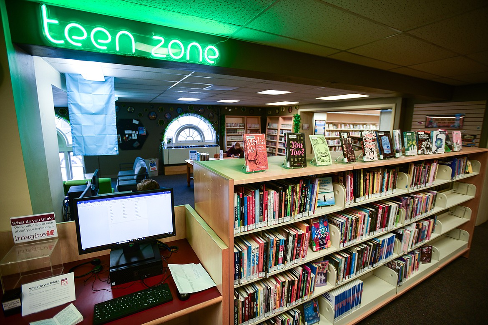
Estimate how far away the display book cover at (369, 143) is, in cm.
212.3
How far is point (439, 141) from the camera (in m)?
2.768
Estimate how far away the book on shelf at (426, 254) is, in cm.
290.4
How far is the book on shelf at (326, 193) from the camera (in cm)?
191.0
